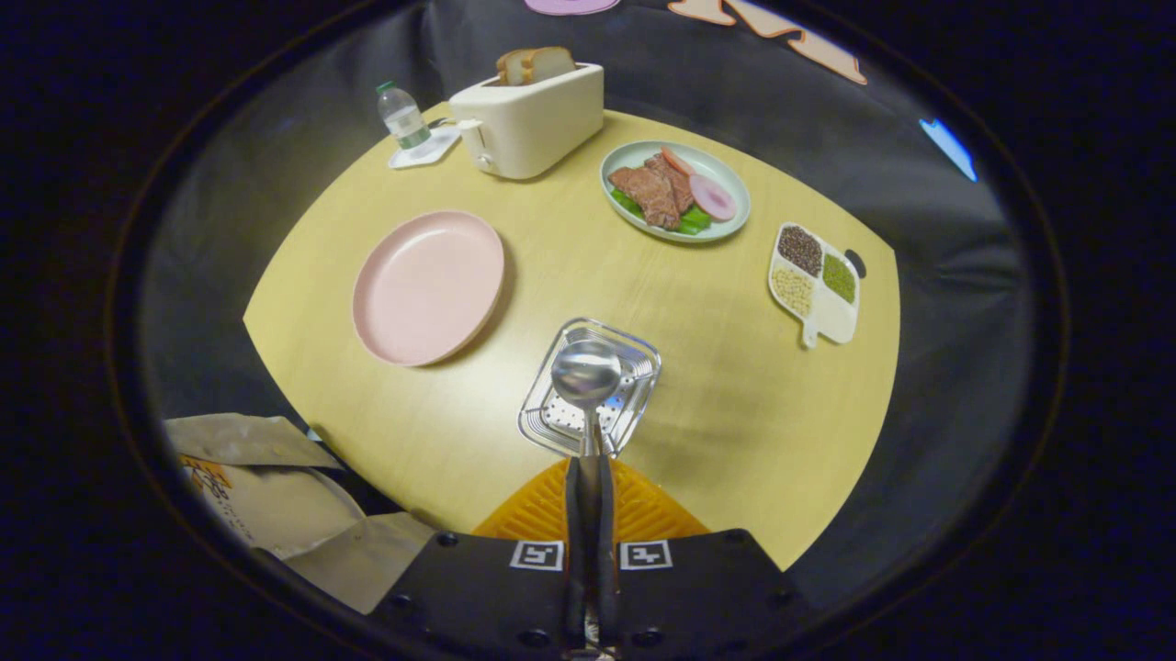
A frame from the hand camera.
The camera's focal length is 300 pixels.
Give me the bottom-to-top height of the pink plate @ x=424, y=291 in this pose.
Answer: About 2.5cm
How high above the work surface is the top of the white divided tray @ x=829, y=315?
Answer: About 2.4cm
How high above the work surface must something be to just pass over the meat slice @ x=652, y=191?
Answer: About 4.8cm
